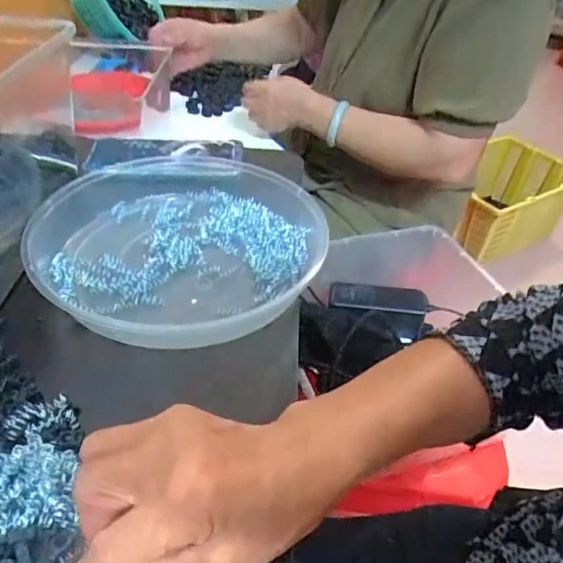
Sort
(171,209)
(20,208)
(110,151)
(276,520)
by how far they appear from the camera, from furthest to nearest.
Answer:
(110,151)
(171,209)
(20,208)
(276,520)

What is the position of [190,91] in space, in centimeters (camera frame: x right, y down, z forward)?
(-17.7, -36.9, 99.7)

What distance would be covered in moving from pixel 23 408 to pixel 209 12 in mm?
1339

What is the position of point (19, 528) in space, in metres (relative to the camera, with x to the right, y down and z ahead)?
(-0.129, 0.122, 0.239)

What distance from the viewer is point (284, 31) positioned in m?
1.00

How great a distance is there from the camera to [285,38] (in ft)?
3.34

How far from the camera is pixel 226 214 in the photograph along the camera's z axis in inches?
18.65

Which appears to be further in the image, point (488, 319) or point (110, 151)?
point (110, 151)

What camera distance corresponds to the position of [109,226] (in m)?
0.46

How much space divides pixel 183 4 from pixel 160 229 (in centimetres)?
112.8

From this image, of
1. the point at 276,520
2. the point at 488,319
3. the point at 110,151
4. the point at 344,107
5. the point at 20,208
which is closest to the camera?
the point at 276,520

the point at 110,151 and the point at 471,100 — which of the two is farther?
the point at 471,100

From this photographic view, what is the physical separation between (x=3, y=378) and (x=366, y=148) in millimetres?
624

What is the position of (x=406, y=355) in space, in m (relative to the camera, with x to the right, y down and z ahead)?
(0.079, 0.046, 0.315)

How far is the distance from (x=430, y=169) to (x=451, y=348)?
504 millimetres

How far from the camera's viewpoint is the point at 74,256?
41.3cm

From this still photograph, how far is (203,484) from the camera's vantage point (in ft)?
0.63

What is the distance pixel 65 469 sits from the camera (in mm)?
267

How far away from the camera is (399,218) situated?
0.93m

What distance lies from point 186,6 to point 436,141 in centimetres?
93.8

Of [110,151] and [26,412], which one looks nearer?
[26,412]

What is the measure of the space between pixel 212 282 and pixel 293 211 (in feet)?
0.35

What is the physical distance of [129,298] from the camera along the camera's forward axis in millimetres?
382
